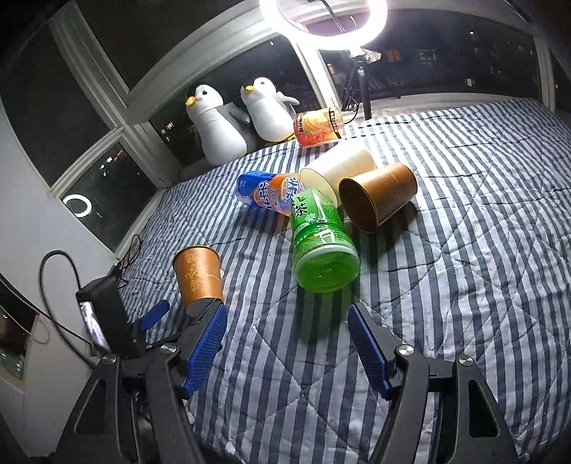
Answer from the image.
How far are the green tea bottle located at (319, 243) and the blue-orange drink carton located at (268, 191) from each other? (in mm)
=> 157
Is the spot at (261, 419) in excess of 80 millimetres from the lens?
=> yep
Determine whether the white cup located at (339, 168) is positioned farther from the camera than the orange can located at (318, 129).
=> nope
